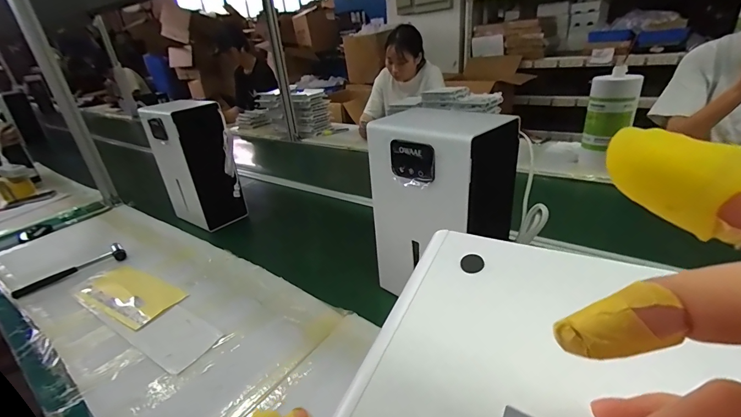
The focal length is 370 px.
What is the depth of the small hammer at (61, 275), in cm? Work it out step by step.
Edge pixels: (11, 292), (125, 250)
Real span across the line of sight ≈ 30.5 cm
Span in the image = √((125 − 11)² + (292 − 250)²) = 121 px
Distance = focal length × real span ÷ span in the image = 370 × 30.5 ÷ 121 = 93.3 cm
